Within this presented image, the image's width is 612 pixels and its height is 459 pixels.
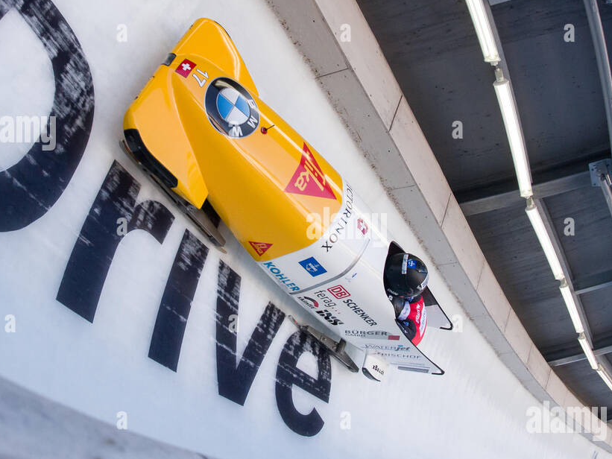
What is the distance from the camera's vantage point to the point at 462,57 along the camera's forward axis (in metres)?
4.17

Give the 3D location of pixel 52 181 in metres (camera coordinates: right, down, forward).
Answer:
(-0.94, -0.18, 2.18)

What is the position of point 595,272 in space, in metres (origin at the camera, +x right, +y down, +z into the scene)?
(3.54, 0.52, 6.57)

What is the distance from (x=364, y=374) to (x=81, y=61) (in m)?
2.70

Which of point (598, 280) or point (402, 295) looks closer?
point (402, 295)

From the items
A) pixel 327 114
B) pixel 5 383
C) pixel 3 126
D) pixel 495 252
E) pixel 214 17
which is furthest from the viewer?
pixel 495 252

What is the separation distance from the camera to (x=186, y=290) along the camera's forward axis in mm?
2657

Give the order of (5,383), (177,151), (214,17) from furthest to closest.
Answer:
1. (214,17)
2. (177,151)
3. (5,383)

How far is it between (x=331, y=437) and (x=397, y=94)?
2.47 m

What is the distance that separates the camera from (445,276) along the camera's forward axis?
5.33 m

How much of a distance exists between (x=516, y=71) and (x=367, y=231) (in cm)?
203

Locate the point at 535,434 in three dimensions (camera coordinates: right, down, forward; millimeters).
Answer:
(3413, 3043, 7897)

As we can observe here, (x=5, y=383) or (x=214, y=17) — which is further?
(x=214, y=17)

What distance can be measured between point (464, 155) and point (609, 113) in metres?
1.31

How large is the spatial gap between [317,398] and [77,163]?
2017mm

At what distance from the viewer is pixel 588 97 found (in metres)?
4.35

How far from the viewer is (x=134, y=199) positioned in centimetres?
250

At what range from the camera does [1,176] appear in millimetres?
2031

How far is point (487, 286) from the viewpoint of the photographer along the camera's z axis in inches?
225

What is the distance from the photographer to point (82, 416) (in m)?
1.75

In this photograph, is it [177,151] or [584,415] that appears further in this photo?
[584,415]

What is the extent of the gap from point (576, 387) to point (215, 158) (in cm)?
1024

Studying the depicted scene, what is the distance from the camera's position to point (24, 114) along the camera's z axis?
215 cm
